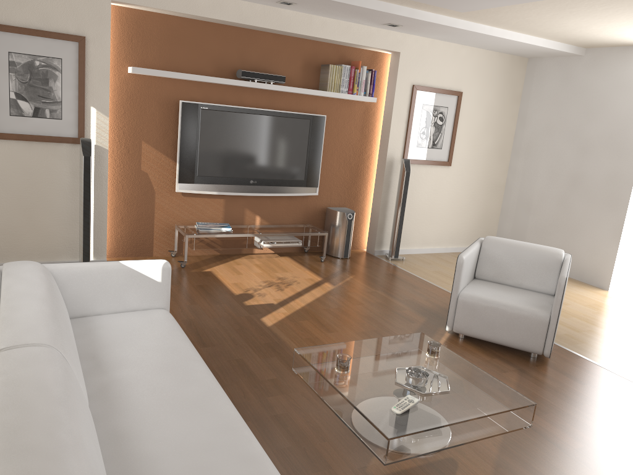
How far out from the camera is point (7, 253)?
15.3ft

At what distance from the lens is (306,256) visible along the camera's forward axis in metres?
6.12

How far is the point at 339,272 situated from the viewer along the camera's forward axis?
566cm

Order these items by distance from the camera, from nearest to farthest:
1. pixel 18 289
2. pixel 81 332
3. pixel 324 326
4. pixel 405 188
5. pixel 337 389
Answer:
pixel 18 289 < pixel 337 389 < pixel 81 332 < pixel 324 326 < pixel 405 188

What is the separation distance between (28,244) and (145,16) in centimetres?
227

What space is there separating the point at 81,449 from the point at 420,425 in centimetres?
146

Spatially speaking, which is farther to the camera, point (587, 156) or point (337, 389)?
point (587, 156)

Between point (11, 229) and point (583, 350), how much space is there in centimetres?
476

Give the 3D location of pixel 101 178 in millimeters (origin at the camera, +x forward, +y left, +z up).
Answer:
(4879, 1912, 525)

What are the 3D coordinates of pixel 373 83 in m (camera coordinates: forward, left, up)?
(6.04, -0.63, 1.70)

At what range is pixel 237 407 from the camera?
295cm

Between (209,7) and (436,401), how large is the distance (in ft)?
13.1

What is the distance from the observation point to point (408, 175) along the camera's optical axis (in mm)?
6184

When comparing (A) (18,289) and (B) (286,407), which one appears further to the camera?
(B) (286,407)

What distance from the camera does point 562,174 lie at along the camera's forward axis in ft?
21.4

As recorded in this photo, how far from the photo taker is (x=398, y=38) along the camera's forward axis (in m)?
5.95

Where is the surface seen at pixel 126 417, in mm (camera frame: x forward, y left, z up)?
(2101, 728, -690)

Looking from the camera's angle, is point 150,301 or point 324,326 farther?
point 324,326

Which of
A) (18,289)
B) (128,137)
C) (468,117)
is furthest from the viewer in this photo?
(468,117)

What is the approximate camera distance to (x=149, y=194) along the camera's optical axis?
5.36 m

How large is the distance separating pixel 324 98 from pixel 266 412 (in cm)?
394

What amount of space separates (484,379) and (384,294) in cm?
223

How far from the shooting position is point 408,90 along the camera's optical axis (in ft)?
20.3
